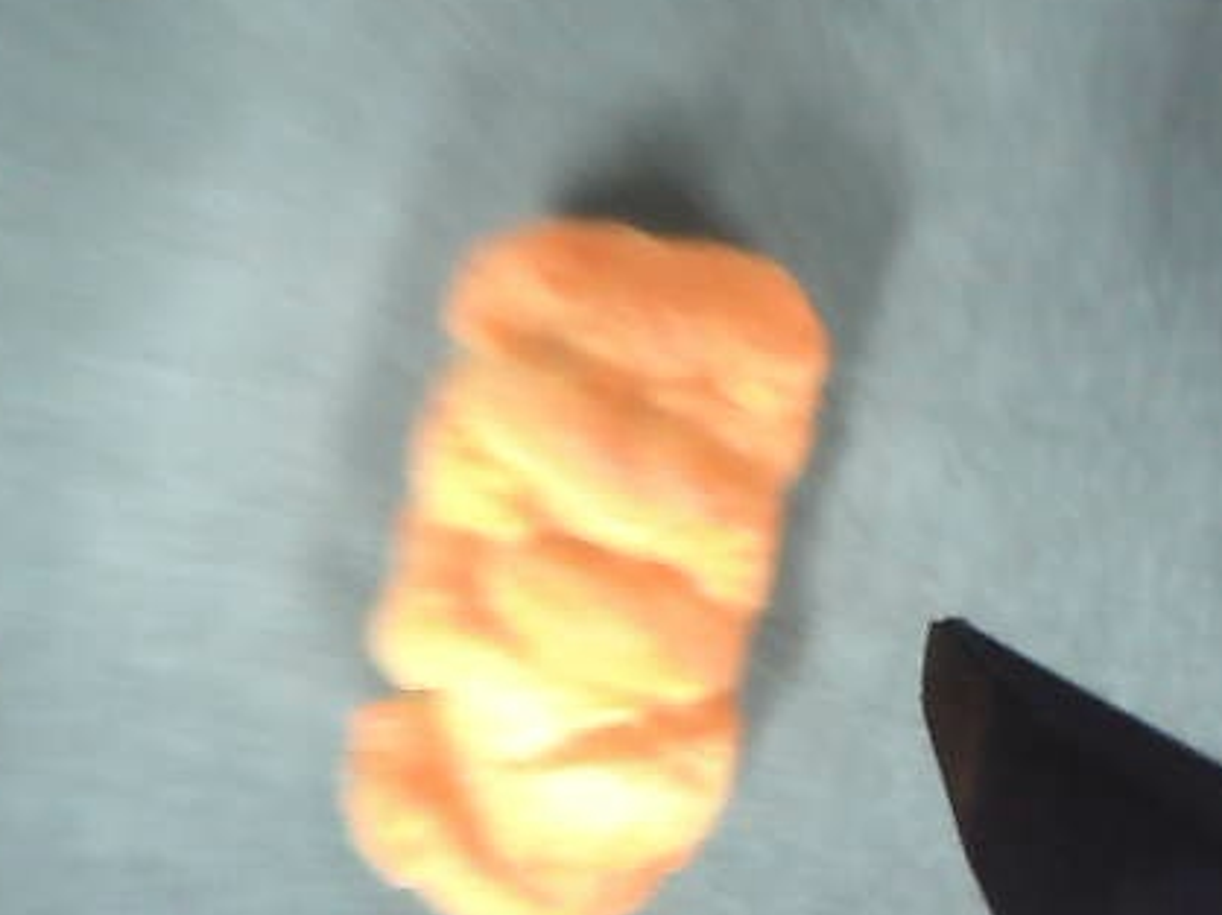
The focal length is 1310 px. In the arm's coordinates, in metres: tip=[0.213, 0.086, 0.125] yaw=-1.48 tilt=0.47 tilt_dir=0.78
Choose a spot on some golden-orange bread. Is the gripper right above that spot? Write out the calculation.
Golden-orange bread: pixel (609, 448)
Spot straight below the gripper: (597, 551)
Offset right in the picture ≈ 0.002 m
Offset up in the picture ≈ 0.015 m
Picture right, in the arm's axes = (cos(yaw), sin(yaw)) = (cos(-1.48), sin(-1.48)) = (0.091, -0.996)
Picture up, in the arm's axes = (-sin(yaw), cos(yaw)) = (0.996, 0.091)
Move = offset right · picture right + offset up · picture up = 0.002 · (0.091, -0.996) + 0.015 · (0.996, 0.091) = (0.015, -0.001) m
New position = tip + move = (0.213, 0.086) + (0.015, -0.001) = (0.228, 0.085) m
Length of the move = √(0.015² + (-0.001)²) = 0.015 m
Lined up (within 0.02 m)? 0.015 < 0.02, so yes
